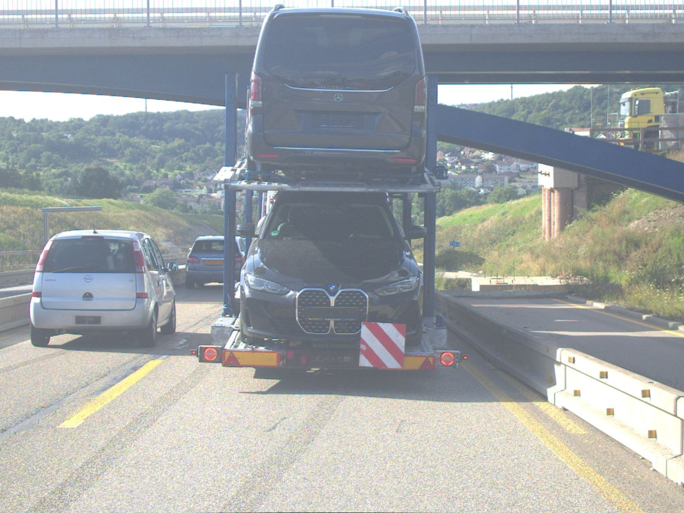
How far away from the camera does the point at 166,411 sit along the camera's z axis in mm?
12717

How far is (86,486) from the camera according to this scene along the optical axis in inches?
349

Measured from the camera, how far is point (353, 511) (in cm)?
812

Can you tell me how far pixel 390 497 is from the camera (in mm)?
8577

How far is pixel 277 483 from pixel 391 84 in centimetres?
614

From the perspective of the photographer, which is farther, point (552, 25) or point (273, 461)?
point (552, 25)

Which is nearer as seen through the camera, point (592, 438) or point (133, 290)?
point (592, 438)

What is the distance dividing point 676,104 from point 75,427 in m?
66.1

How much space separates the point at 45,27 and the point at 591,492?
36.0 m

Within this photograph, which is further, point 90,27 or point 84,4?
point 90,27

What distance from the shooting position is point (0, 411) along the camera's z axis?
12.3 meters

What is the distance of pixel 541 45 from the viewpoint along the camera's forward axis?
132 ft

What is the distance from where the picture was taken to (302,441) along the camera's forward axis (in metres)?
10.9

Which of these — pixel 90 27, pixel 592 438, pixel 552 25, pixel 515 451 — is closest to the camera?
pixel 515 451

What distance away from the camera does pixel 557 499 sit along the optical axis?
8632mm

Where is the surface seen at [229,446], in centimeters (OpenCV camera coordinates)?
(-81, 136, 1054)

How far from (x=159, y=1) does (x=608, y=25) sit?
12.0 meters

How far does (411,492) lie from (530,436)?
279 centimetres

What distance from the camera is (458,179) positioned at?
592 inches

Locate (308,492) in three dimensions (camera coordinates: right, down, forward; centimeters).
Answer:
(-20, 139, 869)

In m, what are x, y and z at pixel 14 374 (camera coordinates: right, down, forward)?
(-3.56, 1.28, 15.85)

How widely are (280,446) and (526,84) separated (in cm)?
3941

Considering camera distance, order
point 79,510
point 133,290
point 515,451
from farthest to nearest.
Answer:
point 133,290 > point 515,451 > point 79,510
